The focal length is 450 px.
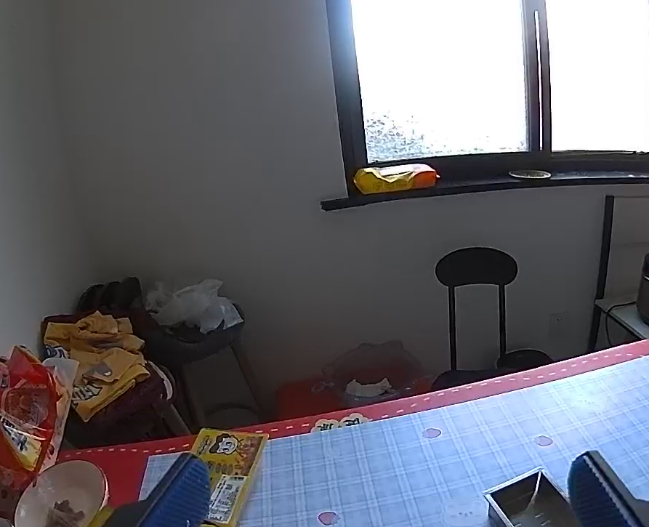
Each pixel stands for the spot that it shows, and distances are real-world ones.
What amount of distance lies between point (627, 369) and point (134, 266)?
4.504ft

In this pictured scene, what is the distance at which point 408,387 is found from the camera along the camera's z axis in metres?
1.401

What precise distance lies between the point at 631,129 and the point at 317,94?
1287 mm

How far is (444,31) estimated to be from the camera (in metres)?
1.314

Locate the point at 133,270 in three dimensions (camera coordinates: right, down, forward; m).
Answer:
(-0.618, 0.003, 1.355)

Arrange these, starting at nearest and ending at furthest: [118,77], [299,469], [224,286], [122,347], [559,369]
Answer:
[299,469]
[559,369]
[122,347]
[118,77]
[224,286]

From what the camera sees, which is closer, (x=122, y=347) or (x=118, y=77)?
(x=122, y=347)

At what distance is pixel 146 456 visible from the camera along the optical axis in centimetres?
70.1

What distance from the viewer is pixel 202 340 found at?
1145 mm

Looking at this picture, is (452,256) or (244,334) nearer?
(452,256)

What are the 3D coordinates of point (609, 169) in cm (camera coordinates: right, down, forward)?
(109.0, -41.3, 147.9)

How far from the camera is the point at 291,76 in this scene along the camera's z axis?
1.230m

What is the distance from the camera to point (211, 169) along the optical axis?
4.241 feet

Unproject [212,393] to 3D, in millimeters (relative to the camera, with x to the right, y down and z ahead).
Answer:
(-403, 442, 1496)

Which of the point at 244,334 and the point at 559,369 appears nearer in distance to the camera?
the point at 559,369

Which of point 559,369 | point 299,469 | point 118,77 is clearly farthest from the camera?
point 118,77

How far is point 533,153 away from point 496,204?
0.288m

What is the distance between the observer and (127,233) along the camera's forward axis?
4.325ft

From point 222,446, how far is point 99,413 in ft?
1.175

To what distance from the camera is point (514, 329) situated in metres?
1.572

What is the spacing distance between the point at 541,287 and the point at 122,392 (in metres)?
1.418

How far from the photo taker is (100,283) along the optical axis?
4.426 feet

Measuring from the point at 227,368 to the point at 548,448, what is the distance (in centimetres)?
111.4
